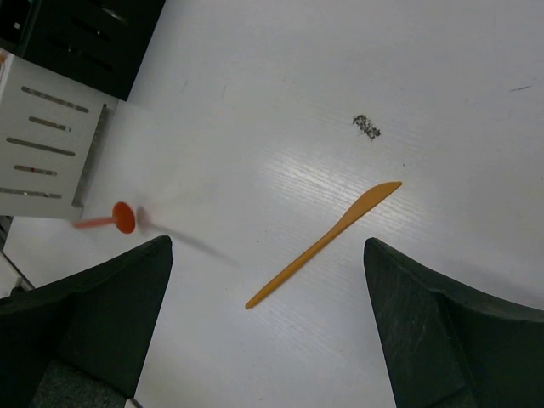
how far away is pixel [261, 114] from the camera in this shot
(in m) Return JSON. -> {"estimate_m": 0.353}
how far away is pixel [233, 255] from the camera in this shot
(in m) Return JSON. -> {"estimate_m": 0.350}
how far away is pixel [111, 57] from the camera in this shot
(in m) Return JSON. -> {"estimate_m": 0.425}
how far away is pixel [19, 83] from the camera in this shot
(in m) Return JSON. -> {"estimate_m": 0.376}
